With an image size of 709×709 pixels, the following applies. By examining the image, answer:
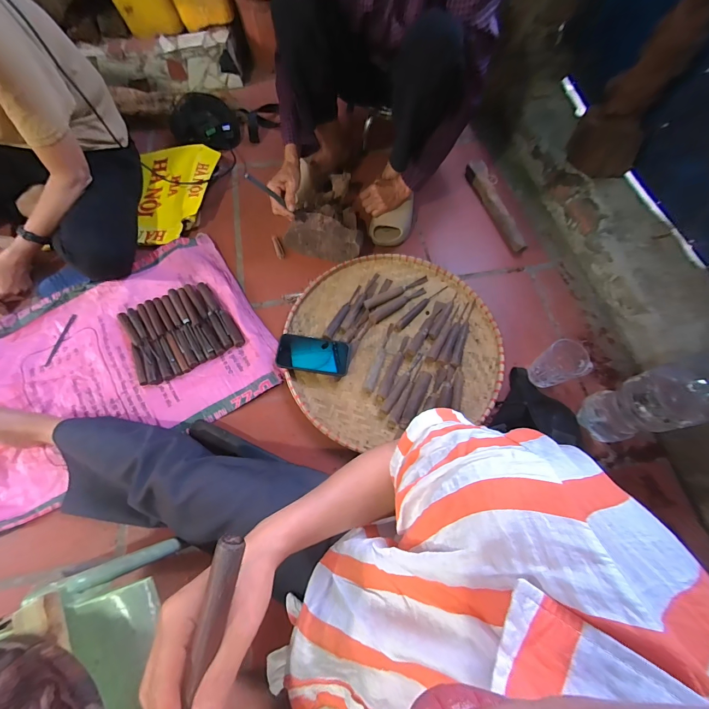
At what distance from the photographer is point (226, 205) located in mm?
956

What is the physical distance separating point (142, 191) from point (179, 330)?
50.0cm

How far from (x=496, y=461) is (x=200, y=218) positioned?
0.993 m

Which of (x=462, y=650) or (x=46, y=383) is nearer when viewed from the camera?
(x=462, y=650)

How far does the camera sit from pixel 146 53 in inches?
41.26

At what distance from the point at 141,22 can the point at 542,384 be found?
159.5 cm

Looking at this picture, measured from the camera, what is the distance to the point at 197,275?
841mm

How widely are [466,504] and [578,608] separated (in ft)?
0.211

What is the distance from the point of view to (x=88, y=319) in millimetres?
787

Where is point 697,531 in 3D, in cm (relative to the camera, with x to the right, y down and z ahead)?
(67.5, 34.8, 65.1)

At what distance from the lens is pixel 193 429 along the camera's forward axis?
67.7 centimetres

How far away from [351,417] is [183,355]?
1.326 feet

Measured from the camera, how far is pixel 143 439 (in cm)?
60.5

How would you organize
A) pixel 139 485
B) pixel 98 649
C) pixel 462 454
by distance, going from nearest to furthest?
pixel 462 454 → pixel 98 649 → pixel 139 485

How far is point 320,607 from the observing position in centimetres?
31.6

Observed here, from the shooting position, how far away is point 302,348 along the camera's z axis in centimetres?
80.1

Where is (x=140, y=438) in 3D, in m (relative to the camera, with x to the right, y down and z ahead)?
(-0.394, 0.155, 0.609)

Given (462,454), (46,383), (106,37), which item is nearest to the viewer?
(462,454)

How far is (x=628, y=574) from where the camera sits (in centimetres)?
14.9

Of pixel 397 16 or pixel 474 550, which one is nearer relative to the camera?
pixel 474 550

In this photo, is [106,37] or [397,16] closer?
[397,16]

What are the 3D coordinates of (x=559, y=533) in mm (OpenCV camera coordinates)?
(99, 87, 161)

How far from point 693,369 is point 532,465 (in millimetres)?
573
